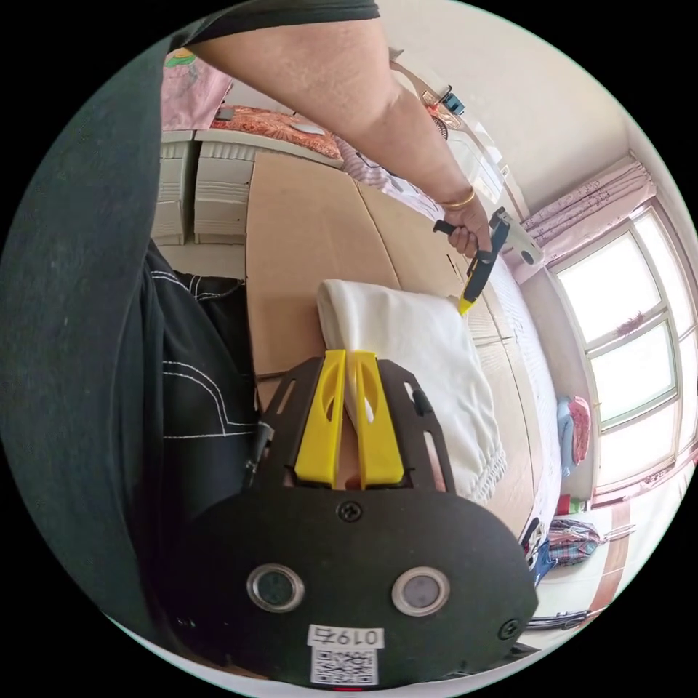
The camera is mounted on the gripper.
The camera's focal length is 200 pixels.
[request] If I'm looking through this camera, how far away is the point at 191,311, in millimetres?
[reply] Roughly 215 millimetres.
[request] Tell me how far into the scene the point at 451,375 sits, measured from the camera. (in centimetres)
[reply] Maybe 36.0 centimetres.
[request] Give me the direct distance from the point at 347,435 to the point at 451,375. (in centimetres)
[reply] They're about 22.3 centimetres apart.
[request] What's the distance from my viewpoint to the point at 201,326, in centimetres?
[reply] Roughly 22.3 centimetres.
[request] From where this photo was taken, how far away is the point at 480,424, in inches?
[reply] It's about 13.9 inches away.
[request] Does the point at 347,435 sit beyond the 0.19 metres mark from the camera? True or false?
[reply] True.
